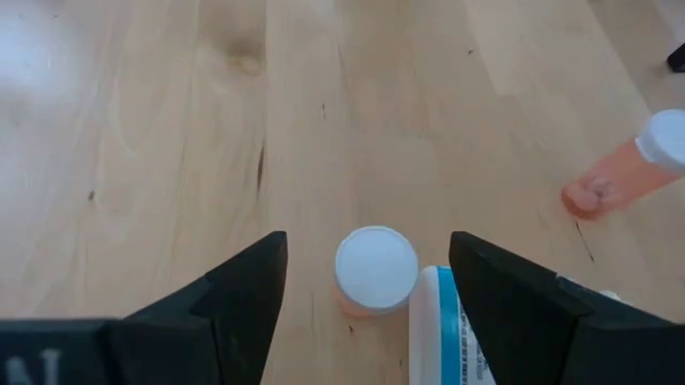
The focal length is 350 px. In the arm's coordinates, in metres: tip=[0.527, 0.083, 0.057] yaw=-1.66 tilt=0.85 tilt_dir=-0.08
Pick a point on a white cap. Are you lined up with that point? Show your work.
White cap: at (377, 261)
Where the gripper would land if it went straight down: (373, 252)
Offset right in the picture ≈ 0.001 m
Offset up in the picture ≈ -0.003 m
Picture right, in the arm's axes = (cos(yaw), sin(yaw)) = (cos(-1.66), sin(-1.66)) = (-0.089, -0.996)
Picture up, in the arm's axes = (-sin(yaw), cos(yaw)) = (0.996, -0.089)
Move = offset right × picture right + offset up × picture up = 0.001 × (-0.089, -0.996) + (-0.003) × (0.996, -0.089) = (-0.003, -0.001) m
New position = tip + move = (0.527, 0.083) + (-0.003, -0.001) = (0.524, 0.082) m
Length of the move = √((-0.003)² + (-0.001)²) = 0.003 m
Lined up (within 0.02 m)? 0.003 < 0.02, so yes
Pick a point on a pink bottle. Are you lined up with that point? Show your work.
Pink bottle: at (643, 166)
Where the gripper would land if it went straight down: (373, 252)
Offset right in the picture ≈ 0.112 m
Offset up in the picture ≈ 0.040 m
Picture right, in the arm's axes = (cos(yaw), sin(yaw)) = (cos(-1.66), sin(-1.66)) = (-0.089, -0.996)
Picture up, in the arm's axes = (-sin(yaw), cos(yaw)) = (0.996, -0.089)
Move = offset right × picture right + offset up × picture up = 0.112 × (-0.089, -0.996) + 0.040 × (0.996, -0.089) = (0.030, -0.115) m
New position = tip + move = (0.527, 0.083) + (0.030, -0.115) = (0.557, -0.032) m
Length of the move = √(0.030² + (-0.115)²) = 0.119 m
Lined up (within 0.02 m)? 0.119 ≥ 0.02, so no
